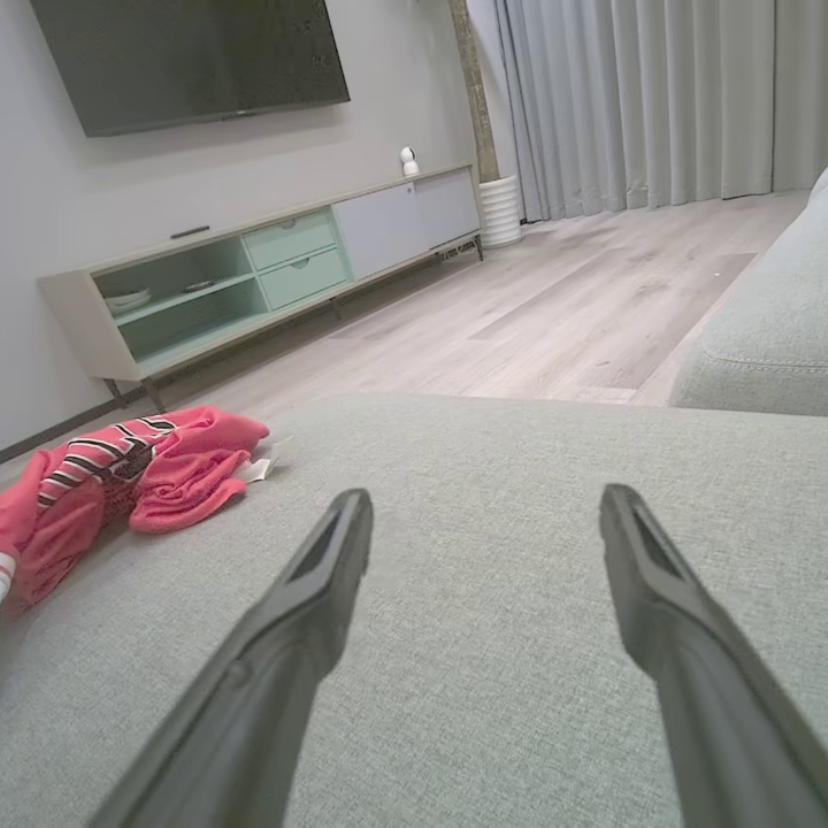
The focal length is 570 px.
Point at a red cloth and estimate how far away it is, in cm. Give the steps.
Location: (147, 469)
Edge pixels: (31, 460), (79, 557)
Apparent size = √((79 − 31)² + (557 − 460)²) = 108 px
Physical size ≈ 7.4 cm
Distance = focal length × physical size ÷ apparent size = 570 × 7.4 ÷ 108 = 39.1 cm
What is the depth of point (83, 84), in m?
1.810
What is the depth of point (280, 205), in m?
2.575
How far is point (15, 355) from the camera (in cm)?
186.8
